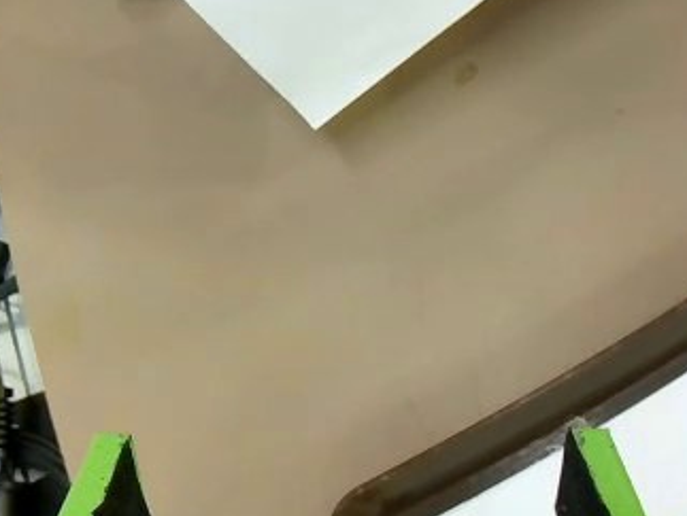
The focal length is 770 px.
Q: Distance between the spot at (377, 379) and the spot at (337, 179) please
Report lengths in millimeters. Digits only.
A: 128
Q: If you measured from the camera, would the spot at (164, 268) or the spot at (377, 379) be closer?
A: spot at (377, 379)
Q: The spot at (164, 268) from the spot at (175, 381), distance (millimeters)? Digits only.
A: 77
Q: What's the camera-distance offset of the spot at (37, 230) beyond the spot at (447, 311) (millimeters)? Digits only.
A: 131
